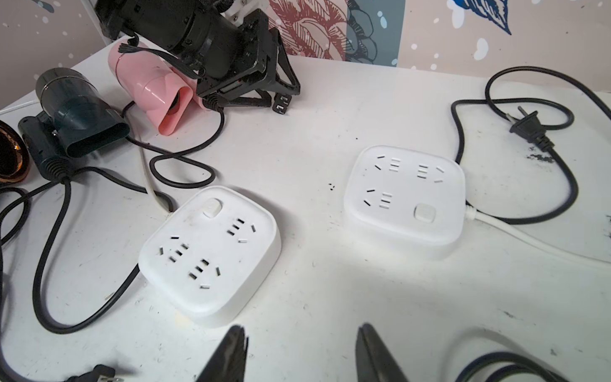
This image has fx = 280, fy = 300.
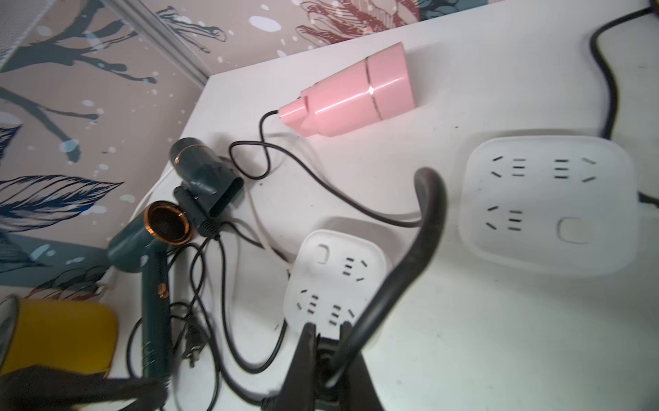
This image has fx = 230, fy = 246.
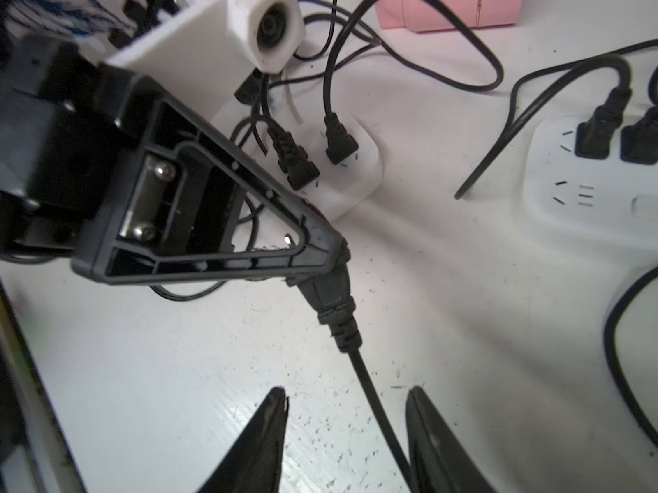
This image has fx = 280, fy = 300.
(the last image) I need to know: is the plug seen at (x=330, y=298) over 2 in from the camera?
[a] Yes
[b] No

[a]

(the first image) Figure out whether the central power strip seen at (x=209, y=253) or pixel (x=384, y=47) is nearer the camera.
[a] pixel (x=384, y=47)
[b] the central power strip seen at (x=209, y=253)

[b]

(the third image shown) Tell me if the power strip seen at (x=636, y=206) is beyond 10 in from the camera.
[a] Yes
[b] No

[b]

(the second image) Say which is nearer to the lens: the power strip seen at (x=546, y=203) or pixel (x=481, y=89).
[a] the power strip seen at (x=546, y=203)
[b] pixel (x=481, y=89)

[a]

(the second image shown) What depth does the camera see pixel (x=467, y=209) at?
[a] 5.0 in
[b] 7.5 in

[b]

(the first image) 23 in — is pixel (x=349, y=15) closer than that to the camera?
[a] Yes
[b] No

[a]

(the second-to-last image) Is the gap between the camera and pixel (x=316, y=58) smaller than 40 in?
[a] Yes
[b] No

[a]

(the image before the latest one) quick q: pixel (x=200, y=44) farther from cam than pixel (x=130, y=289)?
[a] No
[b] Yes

[b]

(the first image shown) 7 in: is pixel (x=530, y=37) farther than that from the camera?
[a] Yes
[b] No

[a]

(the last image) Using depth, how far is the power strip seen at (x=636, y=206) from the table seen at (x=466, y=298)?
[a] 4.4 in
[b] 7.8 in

[a]

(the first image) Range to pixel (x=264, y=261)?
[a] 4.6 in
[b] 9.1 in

[b]

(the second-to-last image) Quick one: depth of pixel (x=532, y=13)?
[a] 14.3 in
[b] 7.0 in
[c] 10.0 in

[c]

